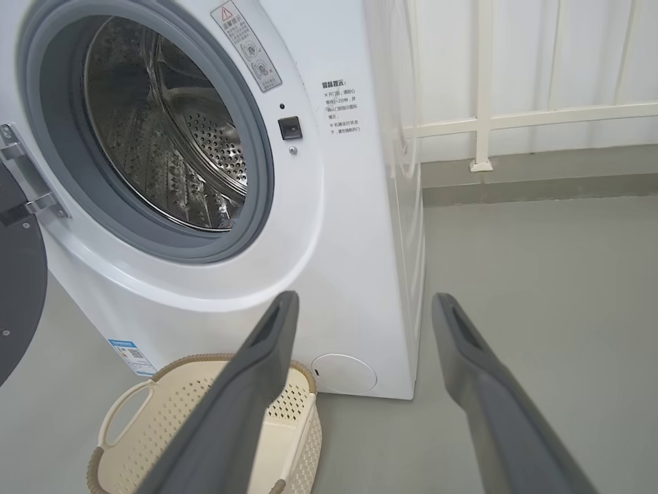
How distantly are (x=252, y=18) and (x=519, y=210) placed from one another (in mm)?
917

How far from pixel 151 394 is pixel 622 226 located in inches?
42.40

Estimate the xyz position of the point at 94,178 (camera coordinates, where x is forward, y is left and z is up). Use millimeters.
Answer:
(497, 336, 98)

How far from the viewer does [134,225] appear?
1.692 ft

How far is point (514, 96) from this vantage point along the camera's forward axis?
968 millimetres

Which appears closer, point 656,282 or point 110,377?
point 656,282

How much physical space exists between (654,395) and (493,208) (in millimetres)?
654

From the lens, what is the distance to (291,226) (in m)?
0.417

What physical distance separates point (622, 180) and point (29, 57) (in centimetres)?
130.0

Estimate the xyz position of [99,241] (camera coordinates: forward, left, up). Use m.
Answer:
(0.529, 0.349, 0.009)

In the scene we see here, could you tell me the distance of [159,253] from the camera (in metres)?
0.512

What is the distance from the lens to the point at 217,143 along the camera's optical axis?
2.287ft

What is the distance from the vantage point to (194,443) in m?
0.054

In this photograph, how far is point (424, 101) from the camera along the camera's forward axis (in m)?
1.030

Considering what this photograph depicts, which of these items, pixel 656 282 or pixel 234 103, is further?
pixel 656 282

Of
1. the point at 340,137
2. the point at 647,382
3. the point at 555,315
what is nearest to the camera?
the point at 340,137

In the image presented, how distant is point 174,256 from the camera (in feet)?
1.661

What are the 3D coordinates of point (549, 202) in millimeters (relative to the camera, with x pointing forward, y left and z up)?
(949, -663, 133)

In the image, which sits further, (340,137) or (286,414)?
(286,414)

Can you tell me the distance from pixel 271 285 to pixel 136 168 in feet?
1.037

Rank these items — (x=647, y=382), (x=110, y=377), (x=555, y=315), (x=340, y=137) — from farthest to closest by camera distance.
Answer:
(x=110, y=377), (x=555, y=315), (x=647, y=382), (x=340, y=137)

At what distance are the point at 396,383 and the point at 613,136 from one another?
108.4 centimetres

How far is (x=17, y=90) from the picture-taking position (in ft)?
1.339
